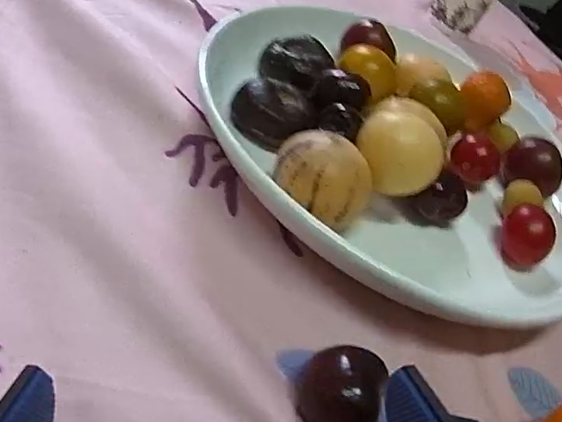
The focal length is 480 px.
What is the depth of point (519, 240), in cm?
20.6
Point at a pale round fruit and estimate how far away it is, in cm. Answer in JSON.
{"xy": [323, 173], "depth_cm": 17.8}
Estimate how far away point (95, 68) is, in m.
0.257
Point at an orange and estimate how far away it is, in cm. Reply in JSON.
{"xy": [487, 96], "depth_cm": 26.7}
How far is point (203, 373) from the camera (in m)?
0.157
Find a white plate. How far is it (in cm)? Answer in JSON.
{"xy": [452, 271], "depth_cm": 20.6}
